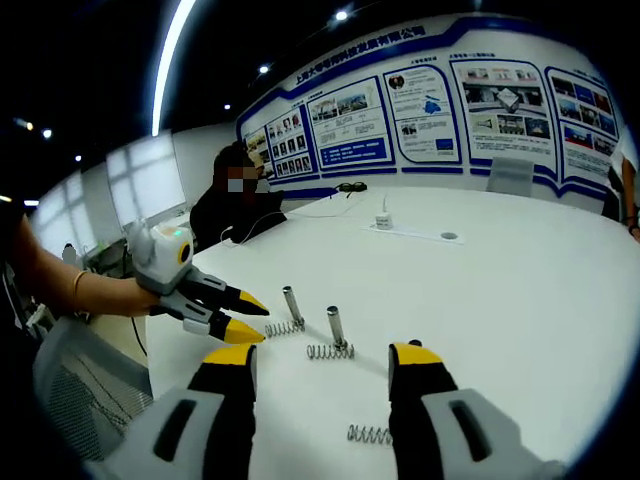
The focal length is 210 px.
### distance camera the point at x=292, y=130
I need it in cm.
295 centimetres or so.

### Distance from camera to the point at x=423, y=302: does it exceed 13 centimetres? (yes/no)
Yes

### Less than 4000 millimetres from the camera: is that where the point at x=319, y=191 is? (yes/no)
Yes

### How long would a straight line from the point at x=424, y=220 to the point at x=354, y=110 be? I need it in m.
Approximately 2.24 metres.

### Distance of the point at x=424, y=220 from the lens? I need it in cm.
54 centimetres from the camera.

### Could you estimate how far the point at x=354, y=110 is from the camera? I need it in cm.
The camera is 213 centimetres from the point at x=354, y=110.

